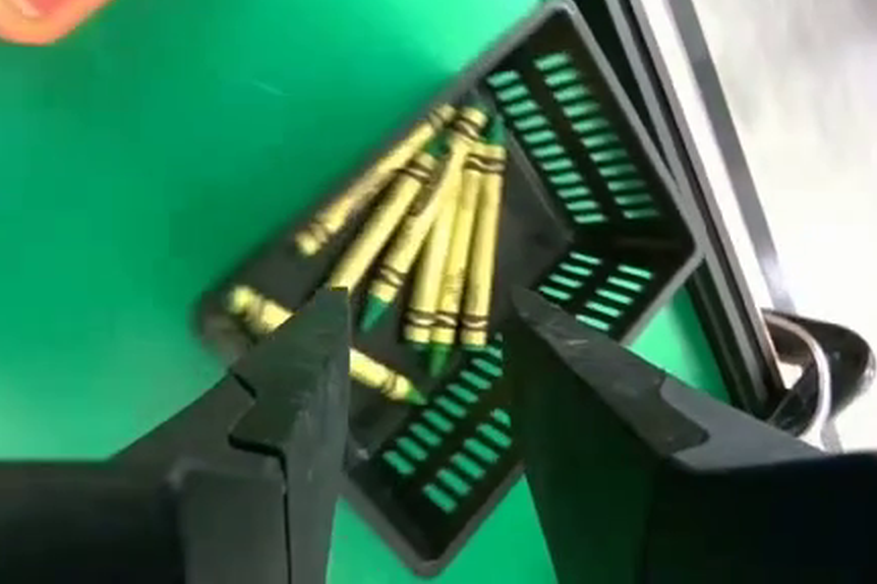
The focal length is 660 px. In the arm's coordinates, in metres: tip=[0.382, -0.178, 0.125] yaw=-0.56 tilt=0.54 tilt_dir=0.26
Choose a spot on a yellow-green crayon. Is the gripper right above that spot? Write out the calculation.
Yellow-green crayon: at (328, 220)
Spot straight below the gripper: (270, 278)
Offset right in the picture: about 0.011 m
Offset up in the picture: about 0.019 m
Picture right, in the arm's axes = (cos(yaw), sin(yaw)) = (cos(-0.56), sin(-0.56)) = (0.847, -0.531)
Picture up, in the arm's axes = (-sin(yaw), cos(yaw)) = (0.531, 0.847)
Move = offset right * picture right + offset up * picture up = 0.011 * (0.847, -0.531) + 0.019 * (0.531, 0.847) = (0.019, 0.010) m
Target = tip + move = (0.382, -0.178) + (0.019, 0.010) = (0.401, -0.168) m
Distance to move = sqrt(0.019^2 + 0.010^2) = 0.021 m
Lined up (within 0.02 m)? 0.021 >= 0.02, so no
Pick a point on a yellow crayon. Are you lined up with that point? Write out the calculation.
Yellow crayon: at (414, 178)
Spot straight below the gripper: (270, 278)
Offset right in the picture: about 0.051 m
Offset up in the picture: about 0.035 m
Picture right, in the arm's axes = (cos(yaw), sin(yaw)) = (cos(-0.56), sin(-0.56)) = (0.847, -0.531)
Picture up, in the arm's axes = (-sin(yaw), cos(yaw)) = (0.531, 0.847)
Move = offset right * picture right + offset up * picture up = 0.051 * (0.847, -0.531) + 0.035 * (0.531, 0.847) = (0.062, 0.003) m
Target = tip + move = (0.382, -0.178) + (0.062, 0.003) = (0.444, -0.175) m
Distance to move = sqrt(0.062^2 + 0.003^2) = 0.062 m
Lined up (within 0.02 m)? 0.062 >= 0.02, so no
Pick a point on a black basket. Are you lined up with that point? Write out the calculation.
Black basket: at (595, 230)
Spot straight below the gripper: (270, 278)
Offset right in the picture: about 0.131 m
Offset up in the picture: about 0.016 m
Picture right, in the arm's axes = (cos(yaw), sin(yaw)) = (cos(-0.56), sin(-0.56)) = (0.847, -0.531)
Picture up, in the arm's axes = (-sin(yaw), cos(yaw)) = (0.531, 0.847)
Move = offset right * picture right + offset up * picture up = 0.131 * (0.847, -0.531) + 0.016 * (0.531, 0.847) = (0.119, -0.056) m
Target = tip + move = (0.382, -0.178) + (0.119, -0.056) = (0.501, -0.234) m
Distance to move = sqrt(0.119^2 + (-0.056)^2) = 0.132 m
Lined up (within 0.02 m)? 0.132 >= 0.02, so no
